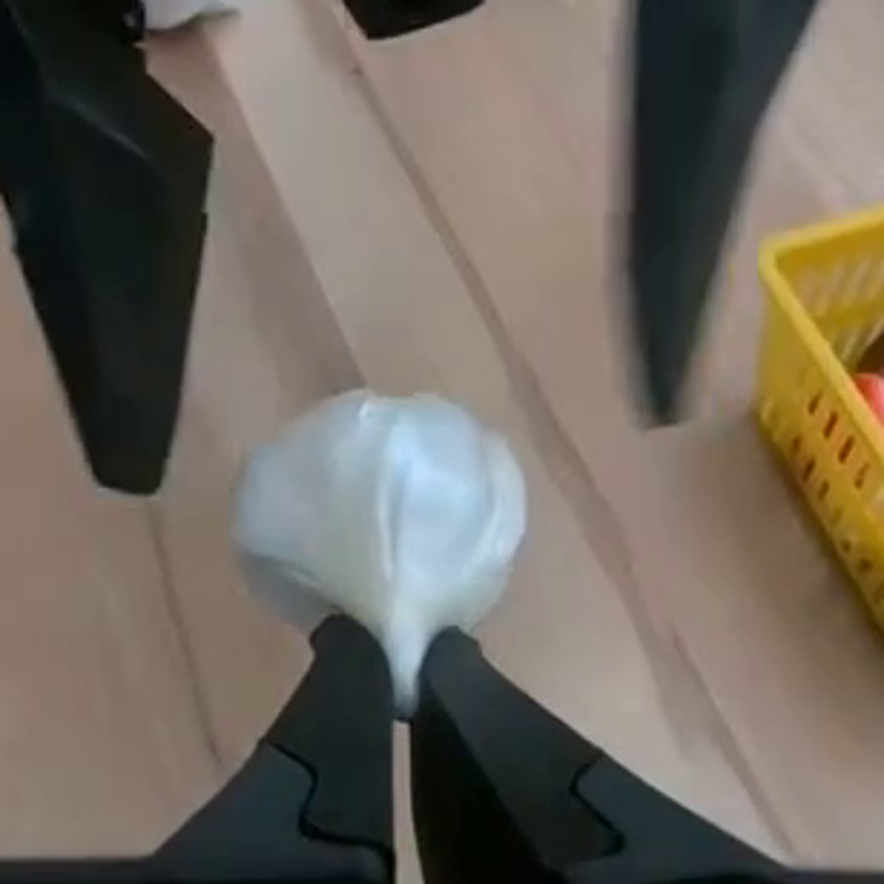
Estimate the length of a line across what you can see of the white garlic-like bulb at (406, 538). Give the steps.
Real size ≈ 3.4 cm
Edge pixels: (276, 438), (492, 605)
Apparent size = sqrt((492 - 276)^2 + (605 - 438)^2) = 273 px
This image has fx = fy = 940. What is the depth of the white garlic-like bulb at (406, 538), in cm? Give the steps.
Distance = focal length * real size / apparent size = 940 * 3.4 / 273 = 11.7 cm
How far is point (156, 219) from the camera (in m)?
0.139
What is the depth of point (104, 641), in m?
0.248
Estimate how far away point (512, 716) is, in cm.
8.2
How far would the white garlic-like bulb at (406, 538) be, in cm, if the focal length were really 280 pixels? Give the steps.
Distance = focal length * real size / apparent size = 280 * 3.4 / 273 = 3.5 cm
